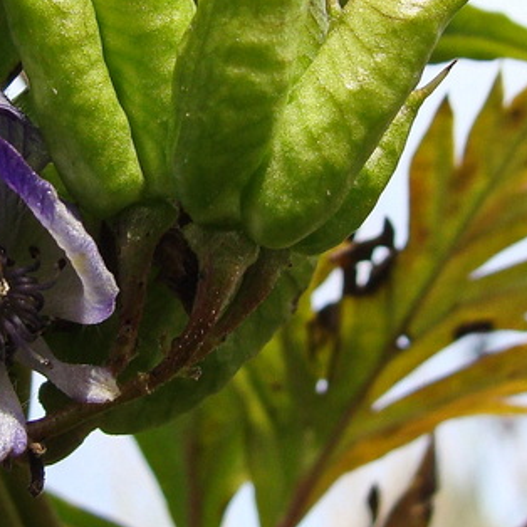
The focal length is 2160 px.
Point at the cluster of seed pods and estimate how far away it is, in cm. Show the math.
Position in the image: (224, 61)
Edge pixels: (7, 0), (415, 106)
Apparent size = sqrt((415 - 7)^2 + (106 - 0)^2) = 422 px
True size ≈ 1.9 cm
Depth = focal length * true size / apparent size = 2160 * 1.9 / 422 = 9.7 cm
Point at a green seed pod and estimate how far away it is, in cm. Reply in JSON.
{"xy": [245, 42], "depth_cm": 9.7}
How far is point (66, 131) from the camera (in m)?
0.10
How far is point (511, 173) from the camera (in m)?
0.15
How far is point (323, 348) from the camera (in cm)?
15.6
